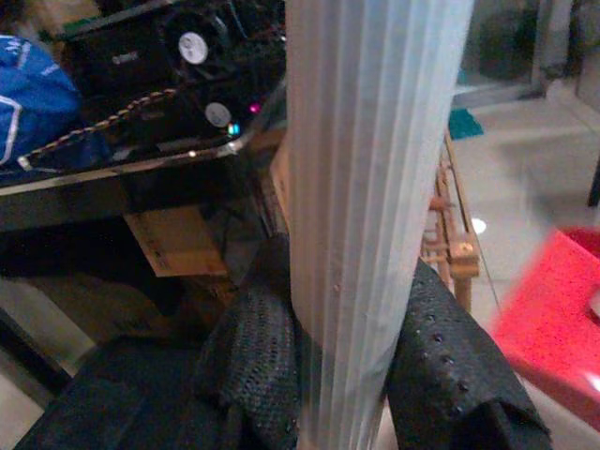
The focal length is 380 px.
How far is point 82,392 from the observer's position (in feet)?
2.621

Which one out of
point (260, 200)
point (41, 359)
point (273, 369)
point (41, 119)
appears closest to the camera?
point (273, 369)

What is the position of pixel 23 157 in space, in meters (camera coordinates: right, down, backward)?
(-0.418, -0.098, -0.573)

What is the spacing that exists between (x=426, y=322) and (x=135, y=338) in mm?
934

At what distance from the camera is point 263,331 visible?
0.213 feet

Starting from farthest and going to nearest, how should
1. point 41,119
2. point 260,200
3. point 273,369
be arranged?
1. point 41,119
2. point 260,200
3. point 273,369

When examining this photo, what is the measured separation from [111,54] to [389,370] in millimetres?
995

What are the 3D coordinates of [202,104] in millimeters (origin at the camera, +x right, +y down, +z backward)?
(-187, -226, -726)

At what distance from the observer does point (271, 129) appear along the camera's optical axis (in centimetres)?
52.4

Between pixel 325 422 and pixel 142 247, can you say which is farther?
pixel 142 247

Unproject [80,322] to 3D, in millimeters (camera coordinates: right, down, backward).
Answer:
(-594, 270, -1019)

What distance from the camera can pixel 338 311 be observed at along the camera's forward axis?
6.1 cm

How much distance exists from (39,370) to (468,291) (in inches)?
37.07

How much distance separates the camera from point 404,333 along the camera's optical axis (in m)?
0.070

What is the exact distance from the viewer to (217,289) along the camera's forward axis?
2.591 feet

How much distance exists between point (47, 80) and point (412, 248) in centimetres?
76.3

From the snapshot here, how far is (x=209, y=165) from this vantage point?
43.2 cm

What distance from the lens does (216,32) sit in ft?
2.191

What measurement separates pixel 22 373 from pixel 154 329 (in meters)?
0.318

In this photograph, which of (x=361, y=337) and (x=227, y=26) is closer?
(x=361, y=337)

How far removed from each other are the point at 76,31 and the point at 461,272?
953mm

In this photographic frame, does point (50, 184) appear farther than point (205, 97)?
No

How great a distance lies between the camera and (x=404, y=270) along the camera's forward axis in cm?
6.1
